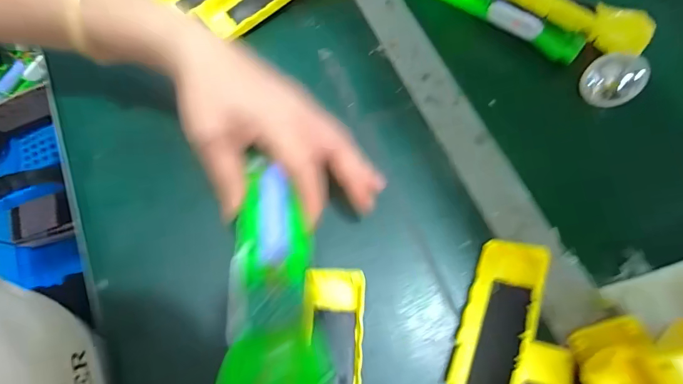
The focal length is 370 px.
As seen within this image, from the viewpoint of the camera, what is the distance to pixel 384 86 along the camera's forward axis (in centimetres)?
33.3

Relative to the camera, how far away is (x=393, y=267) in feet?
0.939

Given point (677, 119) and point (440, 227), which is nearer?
point (440, 227)

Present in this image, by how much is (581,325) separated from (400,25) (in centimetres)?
29.5

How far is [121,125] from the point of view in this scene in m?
0.325

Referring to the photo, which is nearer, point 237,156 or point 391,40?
point 237,156

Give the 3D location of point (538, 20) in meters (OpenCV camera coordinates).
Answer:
(0.175, -0.151, 0.324)

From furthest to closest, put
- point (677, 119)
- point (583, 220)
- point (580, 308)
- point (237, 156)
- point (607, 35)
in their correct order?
point (583, 220) → point (677, 119) → point (607, 35) → point (580, 308) → point (237, 156)

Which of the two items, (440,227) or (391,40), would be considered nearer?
(440,227)

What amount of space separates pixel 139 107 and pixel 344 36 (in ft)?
0.659

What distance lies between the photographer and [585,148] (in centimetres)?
43.4

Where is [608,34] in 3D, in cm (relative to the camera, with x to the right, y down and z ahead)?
(22.9, -13.5, 31.3)

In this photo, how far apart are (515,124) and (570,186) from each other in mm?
100

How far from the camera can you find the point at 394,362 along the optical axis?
0.861 ft

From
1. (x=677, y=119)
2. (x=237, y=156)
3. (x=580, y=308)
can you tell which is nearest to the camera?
(x=237, y=156)

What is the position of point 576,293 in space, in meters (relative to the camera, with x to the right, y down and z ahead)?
(0.172, 0.074, 0.267)

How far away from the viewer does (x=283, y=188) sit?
0.799ft

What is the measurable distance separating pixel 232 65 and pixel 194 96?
3.0 cm

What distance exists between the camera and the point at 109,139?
1.040 feet

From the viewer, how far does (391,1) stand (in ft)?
1.192

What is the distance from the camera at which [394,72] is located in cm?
33.7

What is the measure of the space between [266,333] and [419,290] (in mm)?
126

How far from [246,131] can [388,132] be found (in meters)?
0.135
